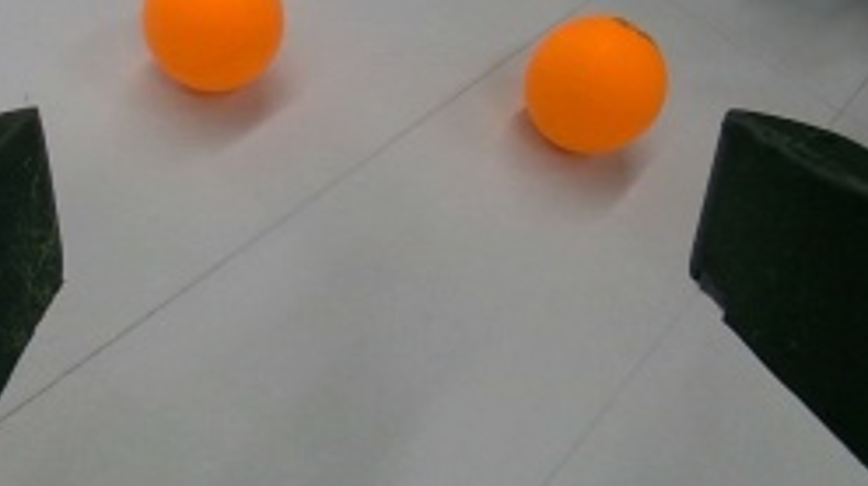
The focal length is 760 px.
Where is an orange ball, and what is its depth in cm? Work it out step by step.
Pixel: (211, 5)
Edges: (145, 20), (281, 20)
Span in pixels = 281 - 145 = 136 px
Actual span ≈ 3.7 cm
Depth = focal length * actual span / span in pixels = 760 * 3.7 / 136 = 20.7 cm
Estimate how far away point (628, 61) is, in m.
0.207
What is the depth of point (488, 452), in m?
0.175
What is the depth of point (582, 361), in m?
0.193
